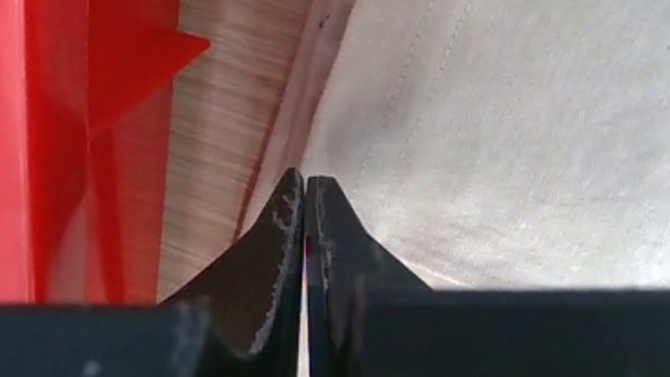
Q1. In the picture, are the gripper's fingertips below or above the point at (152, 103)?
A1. below

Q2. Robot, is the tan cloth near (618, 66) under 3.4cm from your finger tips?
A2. no

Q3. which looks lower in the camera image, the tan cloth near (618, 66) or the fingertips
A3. the fingertips

